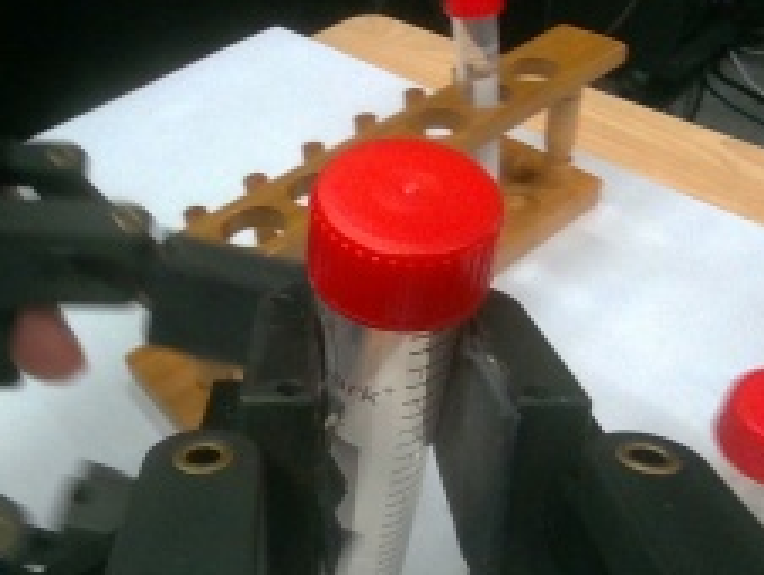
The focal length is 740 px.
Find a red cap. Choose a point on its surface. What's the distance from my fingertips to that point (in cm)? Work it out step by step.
Where the fingertips would meet: at (368, 346), depth ≈ 11.2 cm
Red cap: at (407, 211), depth ≈ 6.8 cm
Forward = object depth - fingertip depth = 6.8 - 11.2 = -4.4 cm
Right of the fingertips ≈ 0.0 cm
Down from the fingertips ≈ -1.5 cm
Total distance = sqrt(forward^2 + right^2 + down^2) = sqrt((-4.4)^2 + 0.0^2 + (-1.5)^2) = 4.6 cm
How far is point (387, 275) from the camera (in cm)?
6.6
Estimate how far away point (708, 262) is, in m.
0.339
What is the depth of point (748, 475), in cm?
13.3
